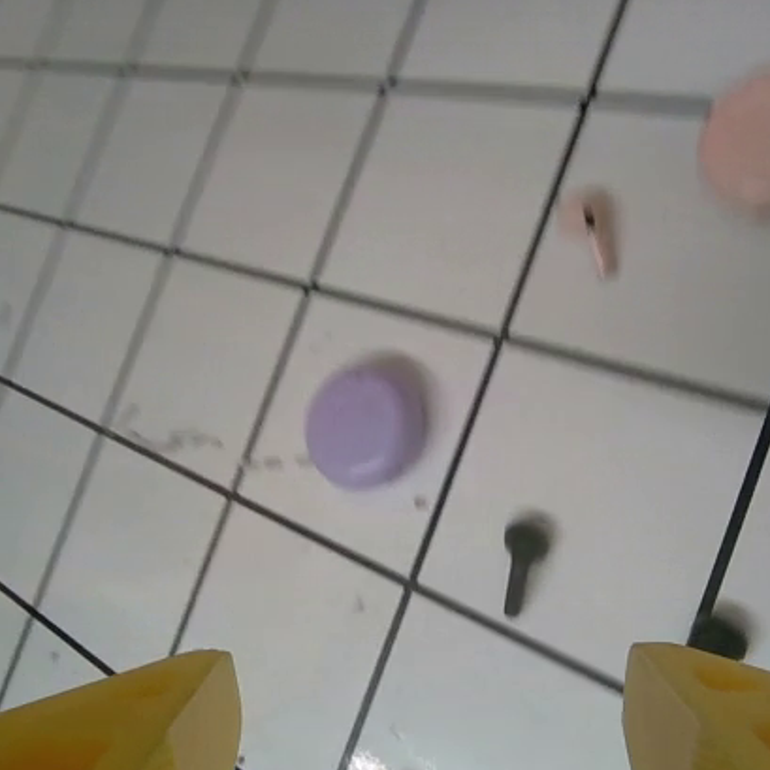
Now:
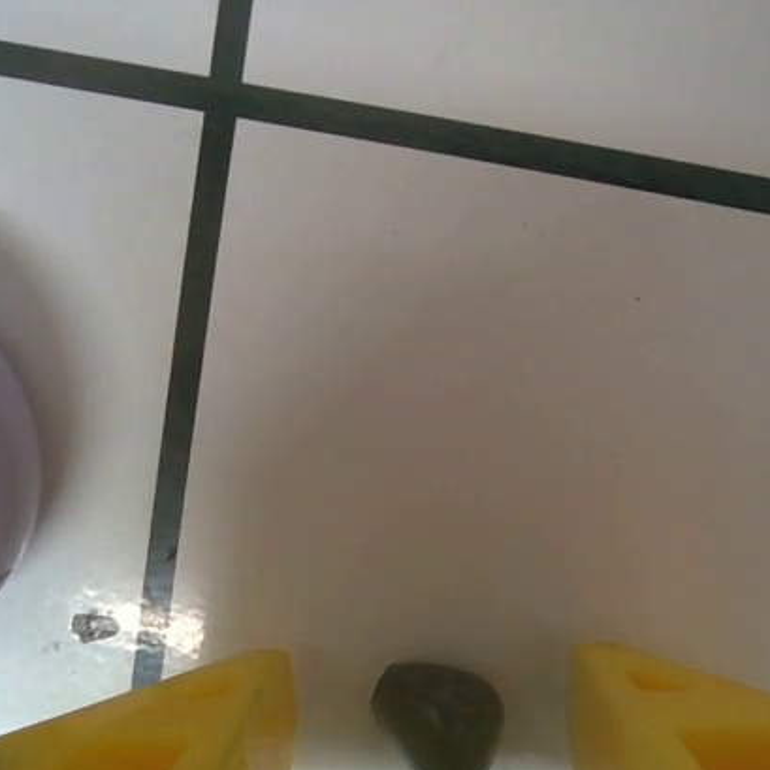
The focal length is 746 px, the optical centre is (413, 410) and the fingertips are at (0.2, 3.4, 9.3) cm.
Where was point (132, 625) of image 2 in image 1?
[432, 507]
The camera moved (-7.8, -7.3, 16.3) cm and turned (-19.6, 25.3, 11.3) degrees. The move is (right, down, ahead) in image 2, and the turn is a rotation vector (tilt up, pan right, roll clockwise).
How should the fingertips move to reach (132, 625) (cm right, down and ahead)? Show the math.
Match in image 1: (432, 507)
Lens distortion: small
With the camera's turn undone = (432, 507) rotated by (19.6, -25.3, -11.3) degrees = (74, 273)
Shift in y = 273 − 625 = -352 px
Pixels from centre = 273 − 410 = -137 px
Depth = (focal length × move down − pixels from centre × move ahead) / shift = (746 × (-7.3) − (-137) × 16.3) / (-352) = (-5445.8 − (-2233.1)) / (-352) = -3212.7 / (-352) = 9.1 cm
Right of the camera = (x − centre x) × depth / focal length = (132 − 413) × 9.1 / 746 = -3.4 cm
Down from the camera = (y − centre y) × depth / focal length = (625 − 410) × 9.1 / 746 = 2.6 cm
Offset = (right, down, depth) − fingertips = (-3.4, 2.6, 9.1) − (0.2, 3.4, 9.3) = (-3.6, -0.8, -0.2) cm
Between the fingers? maybe
